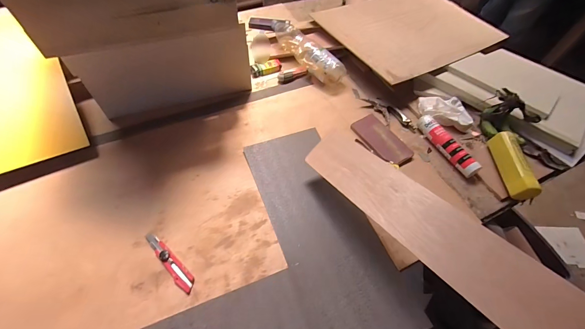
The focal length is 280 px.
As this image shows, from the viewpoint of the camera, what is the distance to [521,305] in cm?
40.7

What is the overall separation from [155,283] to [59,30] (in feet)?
2.018

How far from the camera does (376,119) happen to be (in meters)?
0.874

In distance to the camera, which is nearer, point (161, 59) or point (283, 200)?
point (283, 200)

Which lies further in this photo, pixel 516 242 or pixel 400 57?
pixel 516 242

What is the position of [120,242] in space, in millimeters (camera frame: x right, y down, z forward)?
(-404, 184, 659)

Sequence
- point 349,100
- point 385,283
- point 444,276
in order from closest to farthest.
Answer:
point 444,276
point 385,283
point 349,100

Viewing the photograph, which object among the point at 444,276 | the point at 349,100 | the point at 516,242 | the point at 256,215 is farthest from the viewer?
the point at 516,242

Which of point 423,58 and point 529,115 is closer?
point 529,115

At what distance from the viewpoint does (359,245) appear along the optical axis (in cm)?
68.1

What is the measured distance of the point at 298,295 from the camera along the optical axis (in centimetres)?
61.3

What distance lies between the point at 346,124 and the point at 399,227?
1.410ft

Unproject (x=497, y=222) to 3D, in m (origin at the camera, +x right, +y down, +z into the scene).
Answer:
(1.008, 0.284, 1.375)

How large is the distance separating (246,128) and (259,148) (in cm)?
9.6

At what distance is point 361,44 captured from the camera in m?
1.045

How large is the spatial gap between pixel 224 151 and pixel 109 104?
37.9 centimetres

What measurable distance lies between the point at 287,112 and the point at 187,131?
0.321 meters

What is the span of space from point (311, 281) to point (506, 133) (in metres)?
0.697

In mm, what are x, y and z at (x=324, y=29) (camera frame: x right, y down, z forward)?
(121, -506, 1050)

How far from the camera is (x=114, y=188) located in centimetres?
74.0

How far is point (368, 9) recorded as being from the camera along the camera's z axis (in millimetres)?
1148

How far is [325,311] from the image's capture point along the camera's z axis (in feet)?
1.952

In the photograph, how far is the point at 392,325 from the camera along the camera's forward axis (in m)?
0.573
